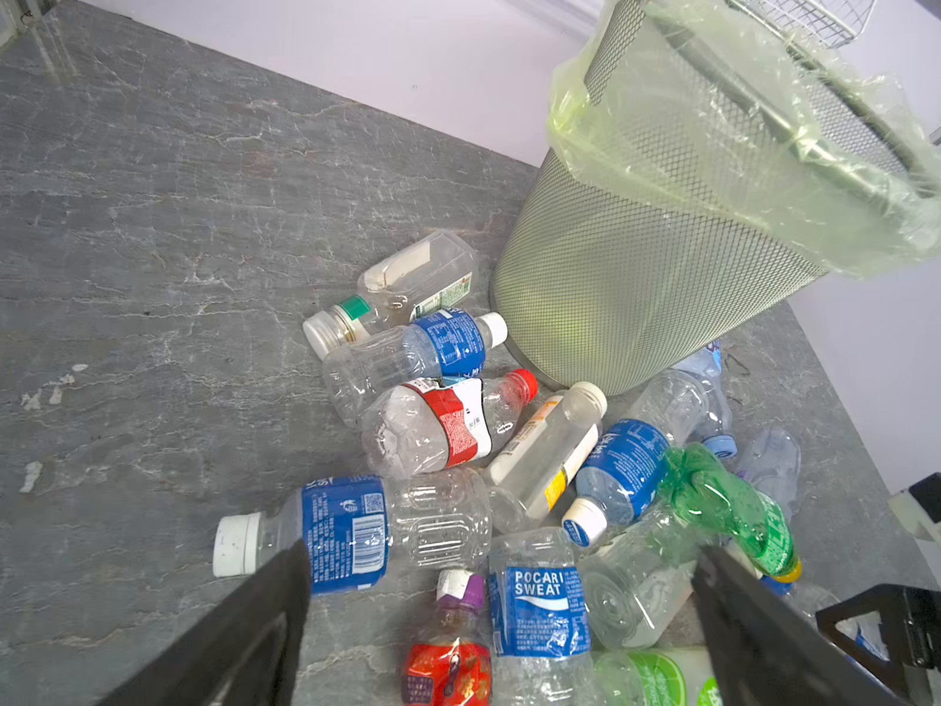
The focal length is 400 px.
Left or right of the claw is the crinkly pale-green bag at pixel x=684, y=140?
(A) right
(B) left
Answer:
A
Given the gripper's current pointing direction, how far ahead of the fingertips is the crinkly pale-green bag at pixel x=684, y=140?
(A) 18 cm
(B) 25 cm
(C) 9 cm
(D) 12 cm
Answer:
A
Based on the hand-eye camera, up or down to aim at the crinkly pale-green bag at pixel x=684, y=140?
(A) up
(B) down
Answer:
A
